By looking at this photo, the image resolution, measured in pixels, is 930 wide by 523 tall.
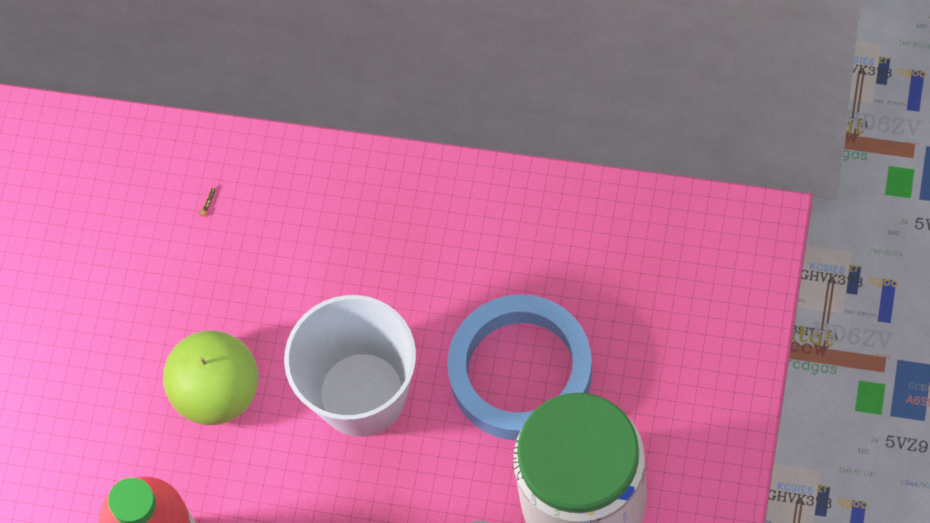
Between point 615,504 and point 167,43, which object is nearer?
point 615,504

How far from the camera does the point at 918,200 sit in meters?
2.94

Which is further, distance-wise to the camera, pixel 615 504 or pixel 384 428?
pixel 384 428

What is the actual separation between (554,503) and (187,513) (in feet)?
0.82

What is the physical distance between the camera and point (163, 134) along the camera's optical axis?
217.8cm

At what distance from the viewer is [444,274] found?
2121 millimetres

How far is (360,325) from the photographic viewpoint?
206.3cm

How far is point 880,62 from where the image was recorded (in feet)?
9.82

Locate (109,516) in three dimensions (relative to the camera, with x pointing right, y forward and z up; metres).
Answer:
(-0.237, 1.944, -0.170)

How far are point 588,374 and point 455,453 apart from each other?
110mm

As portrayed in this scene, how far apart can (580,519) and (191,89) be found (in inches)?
45.16

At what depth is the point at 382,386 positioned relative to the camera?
208.8 cm

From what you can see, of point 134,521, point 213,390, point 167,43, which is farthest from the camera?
point 167,43

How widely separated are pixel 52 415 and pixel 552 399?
1.268 feet

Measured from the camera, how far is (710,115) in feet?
9.20

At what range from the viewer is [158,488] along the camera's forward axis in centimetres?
195.2

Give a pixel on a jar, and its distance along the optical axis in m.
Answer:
(580,463), 1.935 m

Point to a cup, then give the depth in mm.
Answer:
(352,363), 2096 mm

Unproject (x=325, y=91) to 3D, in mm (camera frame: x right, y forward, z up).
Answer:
(-139, 2916, 170)
